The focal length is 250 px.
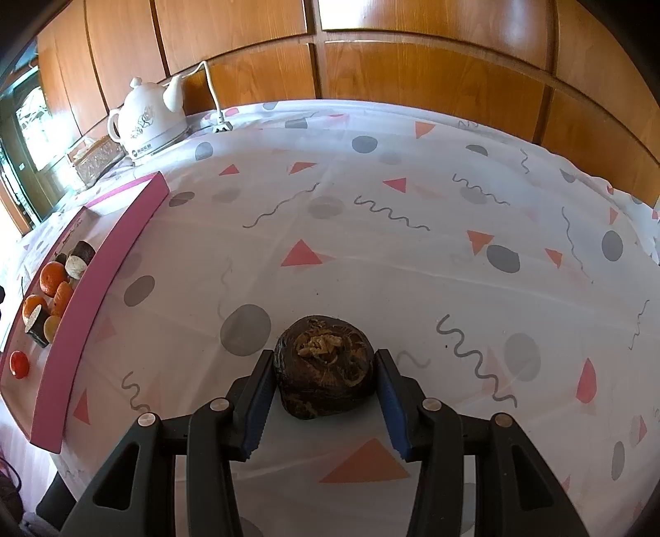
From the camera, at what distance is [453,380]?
11.2 cm

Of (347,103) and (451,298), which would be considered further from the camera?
(347,103)

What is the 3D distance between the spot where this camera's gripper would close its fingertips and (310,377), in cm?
3.2

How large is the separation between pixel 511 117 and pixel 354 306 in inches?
16.25

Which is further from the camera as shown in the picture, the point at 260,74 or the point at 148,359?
the point at 260,74

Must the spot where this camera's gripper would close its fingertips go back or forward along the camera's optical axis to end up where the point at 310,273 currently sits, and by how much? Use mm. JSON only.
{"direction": "forward", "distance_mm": 30}

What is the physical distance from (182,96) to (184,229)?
0.393 metres

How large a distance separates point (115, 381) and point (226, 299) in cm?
9.8

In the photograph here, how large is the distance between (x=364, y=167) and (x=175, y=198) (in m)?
0.209

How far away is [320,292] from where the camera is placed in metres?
0.150

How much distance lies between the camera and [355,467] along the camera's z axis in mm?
89

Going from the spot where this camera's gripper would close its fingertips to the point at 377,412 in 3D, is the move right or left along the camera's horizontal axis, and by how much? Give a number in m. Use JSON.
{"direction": "right", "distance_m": 0.023}

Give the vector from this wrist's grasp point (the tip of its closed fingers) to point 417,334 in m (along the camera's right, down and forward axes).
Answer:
(0.049, -0.012, 0.000)

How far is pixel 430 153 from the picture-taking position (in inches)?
9.59

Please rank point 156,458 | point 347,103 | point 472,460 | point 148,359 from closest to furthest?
1. point 156,458
2. point 472,460
3. point 148,359
4. point 347,103

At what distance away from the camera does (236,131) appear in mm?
285

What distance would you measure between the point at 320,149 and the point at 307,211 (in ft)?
0.409

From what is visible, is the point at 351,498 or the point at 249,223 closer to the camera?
the point at 351,498

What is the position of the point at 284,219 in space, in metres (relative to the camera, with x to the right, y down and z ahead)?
(-0.031, -0.055, 0.195)

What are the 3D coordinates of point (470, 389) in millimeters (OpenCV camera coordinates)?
(75, 52, 107)

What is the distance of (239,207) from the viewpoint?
0.690 feet

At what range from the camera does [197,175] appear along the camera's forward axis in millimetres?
261

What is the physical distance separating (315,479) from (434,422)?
6.0 centimetres

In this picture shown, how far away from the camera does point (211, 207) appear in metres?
0.216

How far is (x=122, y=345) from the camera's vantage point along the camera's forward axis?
130 millimetres

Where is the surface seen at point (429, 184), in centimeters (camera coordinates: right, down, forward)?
(10.2, -10.1, 21.8)

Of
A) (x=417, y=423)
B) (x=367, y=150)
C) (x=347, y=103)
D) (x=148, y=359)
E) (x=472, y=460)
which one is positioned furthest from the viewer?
(x=347, y=103)
